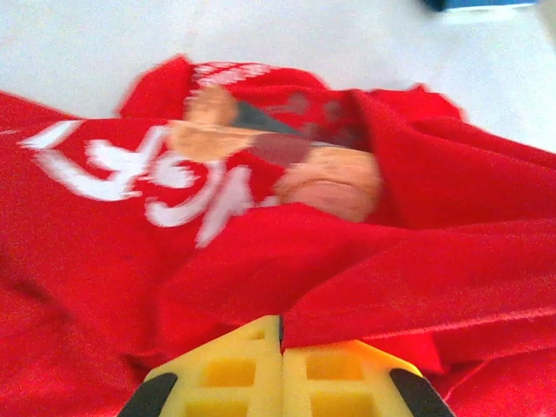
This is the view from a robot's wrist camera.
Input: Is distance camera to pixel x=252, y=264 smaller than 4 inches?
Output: No.
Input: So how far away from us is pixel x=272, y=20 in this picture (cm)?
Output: Around 31.0 centimetres.
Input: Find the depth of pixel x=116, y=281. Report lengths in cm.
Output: Around 18.8 centimetres.
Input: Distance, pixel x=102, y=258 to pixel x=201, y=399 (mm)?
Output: Around 155 millimetres.
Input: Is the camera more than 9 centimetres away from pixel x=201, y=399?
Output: No.
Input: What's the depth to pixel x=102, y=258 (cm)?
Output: Around 18.8 centimetres.
